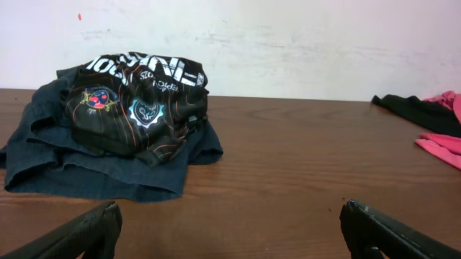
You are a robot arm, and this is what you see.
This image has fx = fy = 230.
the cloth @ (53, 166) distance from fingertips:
312 millimeters.
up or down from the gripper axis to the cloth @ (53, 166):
Down.
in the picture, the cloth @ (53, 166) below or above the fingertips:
Above.
